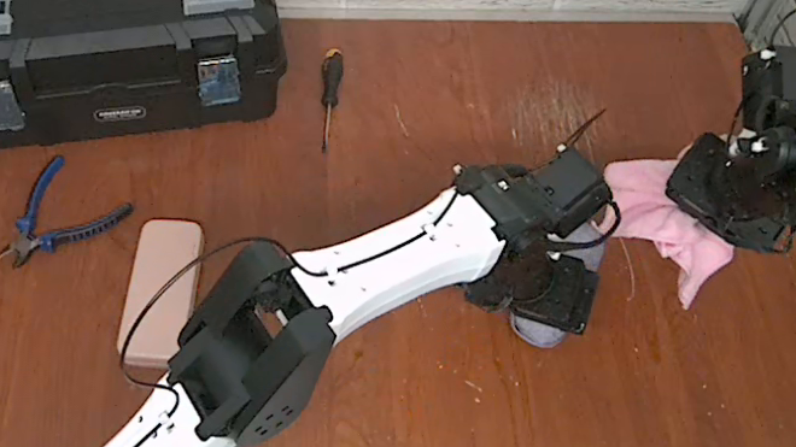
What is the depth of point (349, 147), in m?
1.096
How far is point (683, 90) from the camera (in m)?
1.153
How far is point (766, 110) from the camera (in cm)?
67.9
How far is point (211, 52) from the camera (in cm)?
100.0
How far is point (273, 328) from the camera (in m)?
0.651
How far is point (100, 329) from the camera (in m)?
0.936
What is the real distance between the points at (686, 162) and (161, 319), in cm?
53.9
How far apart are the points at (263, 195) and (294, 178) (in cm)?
4.3
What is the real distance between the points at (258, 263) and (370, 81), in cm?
57.6
